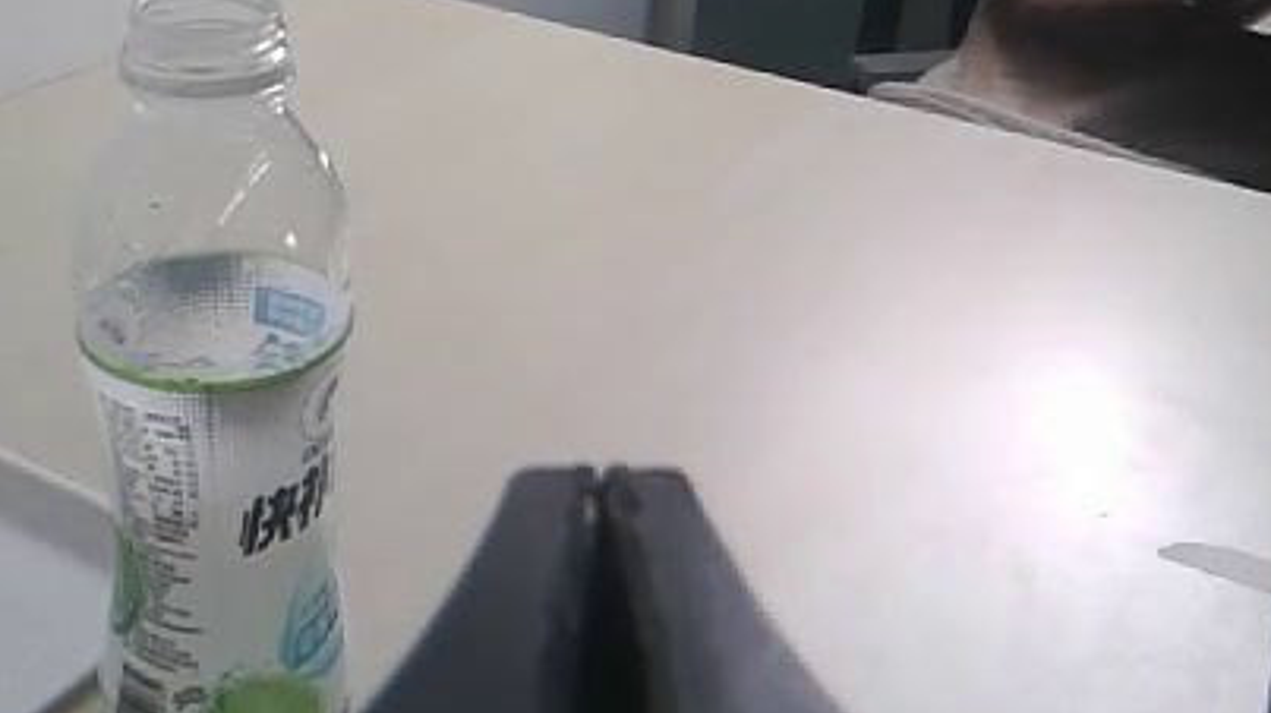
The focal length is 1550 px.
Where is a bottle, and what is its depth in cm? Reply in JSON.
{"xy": [219, 395], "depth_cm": 37.7}
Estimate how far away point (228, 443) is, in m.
0.384
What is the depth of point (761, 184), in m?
0.880
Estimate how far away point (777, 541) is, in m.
0.571
